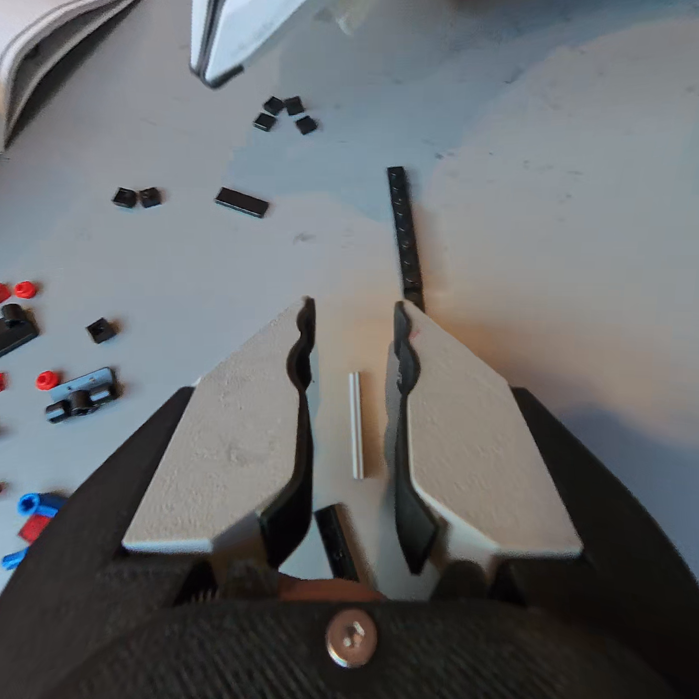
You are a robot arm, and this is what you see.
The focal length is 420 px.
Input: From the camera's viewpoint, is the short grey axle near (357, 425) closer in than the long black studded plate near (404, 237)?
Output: yep
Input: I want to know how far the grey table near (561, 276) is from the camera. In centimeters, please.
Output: 17.5
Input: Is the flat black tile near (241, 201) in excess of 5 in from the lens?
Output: yep
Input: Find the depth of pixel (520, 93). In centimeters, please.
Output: 20.8
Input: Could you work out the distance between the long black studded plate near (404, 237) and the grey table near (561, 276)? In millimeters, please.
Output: 68
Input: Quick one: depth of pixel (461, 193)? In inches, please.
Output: 7.5
